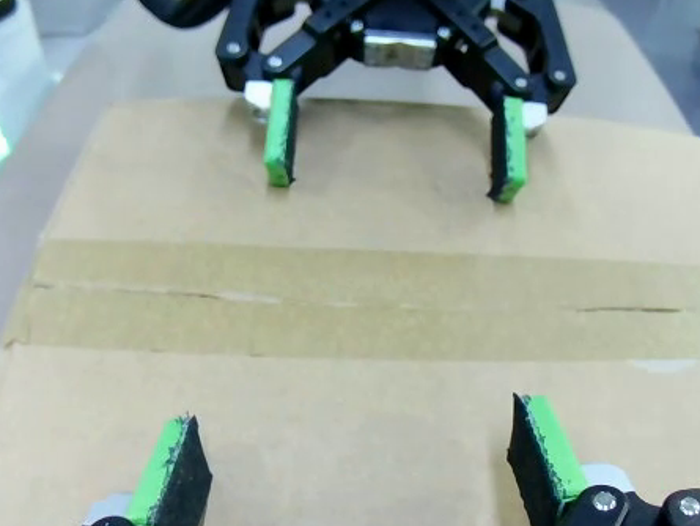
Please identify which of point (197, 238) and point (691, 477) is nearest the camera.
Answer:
Point (691, 477)
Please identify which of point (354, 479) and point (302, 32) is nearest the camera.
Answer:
Point (354, 479)
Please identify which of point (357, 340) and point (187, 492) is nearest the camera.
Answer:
Point (187, 492)
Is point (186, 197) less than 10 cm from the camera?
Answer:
Nope
